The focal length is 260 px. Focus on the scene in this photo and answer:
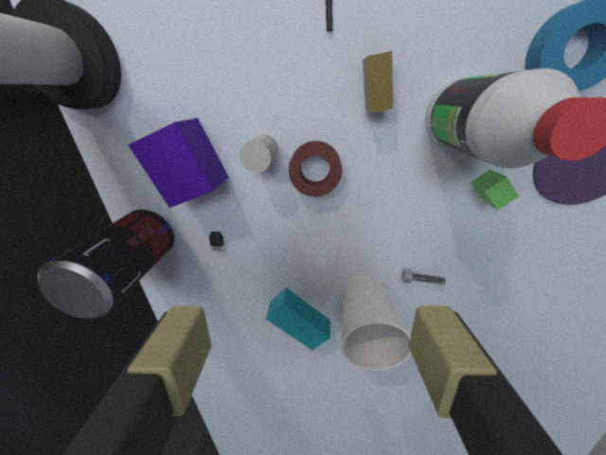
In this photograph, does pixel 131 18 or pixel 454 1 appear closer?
pixel 454 1

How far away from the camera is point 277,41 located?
24.1 centimetres

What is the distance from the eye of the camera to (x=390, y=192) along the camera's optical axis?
29.8cm

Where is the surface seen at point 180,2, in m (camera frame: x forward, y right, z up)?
(0.233, -0.109, 0.200)

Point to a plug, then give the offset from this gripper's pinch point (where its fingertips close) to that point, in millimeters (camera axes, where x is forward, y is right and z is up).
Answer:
(216,241), offset (244, -112, 16)

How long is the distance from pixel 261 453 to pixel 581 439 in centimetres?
63.0

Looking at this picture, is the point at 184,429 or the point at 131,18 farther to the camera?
the point at 184,429

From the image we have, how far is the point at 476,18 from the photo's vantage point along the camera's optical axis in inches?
8.81

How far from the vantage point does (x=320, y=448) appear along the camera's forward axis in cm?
56.4

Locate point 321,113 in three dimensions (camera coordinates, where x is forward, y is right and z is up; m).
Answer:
(0.265, 0.019, 0.116)

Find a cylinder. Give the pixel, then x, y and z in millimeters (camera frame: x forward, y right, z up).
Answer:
(258, 153), at (242, -41, 69)

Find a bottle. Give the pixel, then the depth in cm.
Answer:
(517, 118), 15.3 cm

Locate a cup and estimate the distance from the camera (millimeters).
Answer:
(372, 338), 324 millimeters

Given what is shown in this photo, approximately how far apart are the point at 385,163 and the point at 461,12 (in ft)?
0.447

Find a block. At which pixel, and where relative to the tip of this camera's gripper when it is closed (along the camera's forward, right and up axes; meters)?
(378,81), offset (0.137, 0.062, 0.158)

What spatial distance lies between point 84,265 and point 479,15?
40.0 cm

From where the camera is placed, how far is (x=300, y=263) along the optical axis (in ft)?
1.149

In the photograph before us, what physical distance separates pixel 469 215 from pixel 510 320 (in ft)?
0.620

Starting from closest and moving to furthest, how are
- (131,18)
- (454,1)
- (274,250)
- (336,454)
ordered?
1. (454,1)
2. (131,18)
3. (274,250)
4. (336,454)

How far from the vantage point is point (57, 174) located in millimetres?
449

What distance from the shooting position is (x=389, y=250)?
0.332 meters

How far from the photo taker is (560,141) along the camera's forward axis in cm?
13.5
